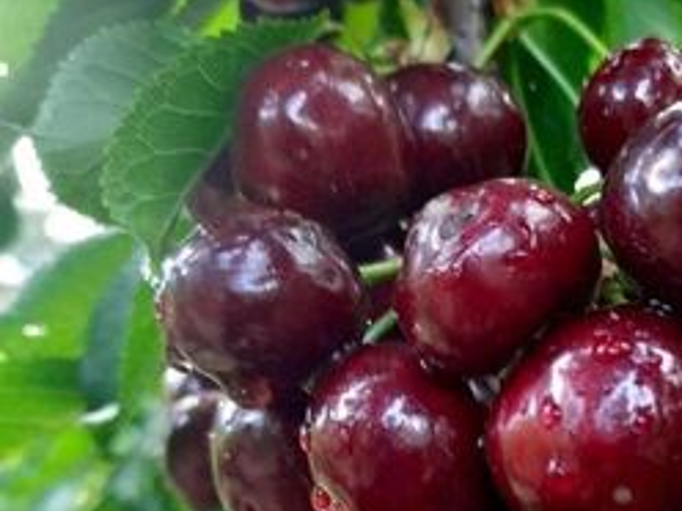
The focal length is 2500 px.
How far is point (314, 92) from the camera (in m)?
0.298
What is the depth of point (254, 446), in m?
0.296
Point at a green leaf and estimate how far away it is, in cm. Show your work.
Position in the image: (185, 125)
Edges: (114, 218), (262, 23)
Span in the image = √((262 - 114)² + (218 - 23)²) = 245 px
Physical span ≈ 3.0 cm
Distance from the camera = focal length · physical span / span in the image = 2500 · 3.0 / 245 = 30.6 cm
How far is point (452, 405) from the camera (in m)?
0.269
